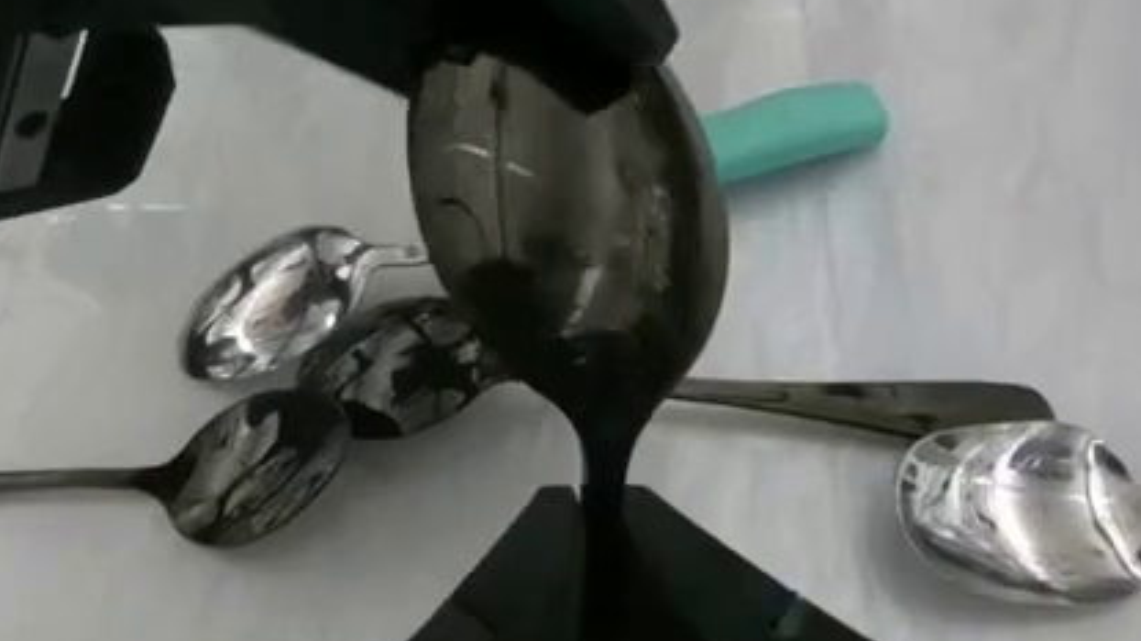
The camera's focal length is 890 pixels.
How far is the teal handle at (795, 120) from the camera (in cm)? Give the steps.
True size: about 2.0 cm
Opposite edges: (786, 88), (807, 162)
Size in pixels = sqrt((807 - 786)^2 + (162 - 88)^2) = 77 px
Depth = focal length * true size / size in pixels = 890 * 2.0 / 77 = 23.1 cm
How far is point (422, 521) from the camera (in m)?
0.202
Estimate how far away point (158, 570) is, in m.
0.208
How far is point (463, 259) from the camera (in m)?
0.102
